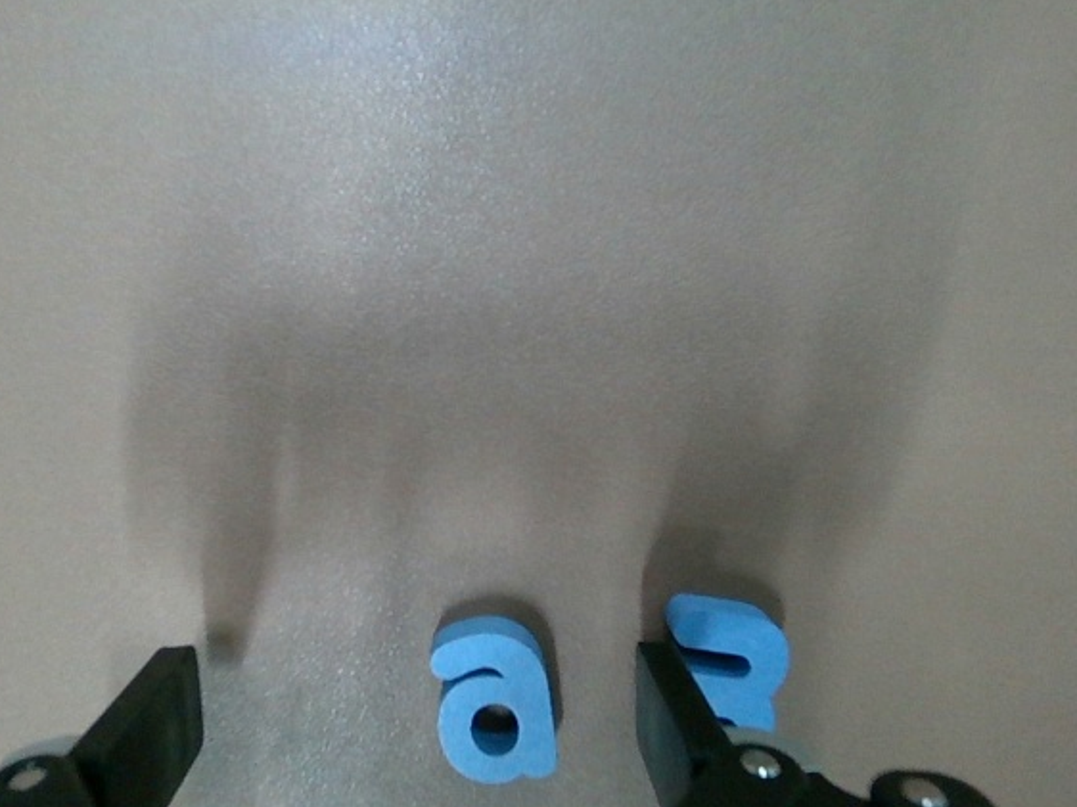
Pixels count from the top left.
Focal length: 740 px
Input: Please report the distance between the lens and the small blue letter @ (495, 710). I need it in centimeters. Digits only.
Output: 15.6
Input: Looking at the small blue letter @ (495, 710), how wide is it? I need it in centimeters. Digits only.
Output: 2.2
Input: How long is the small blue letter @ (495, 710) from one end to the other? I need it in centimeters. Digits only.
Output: 3.2
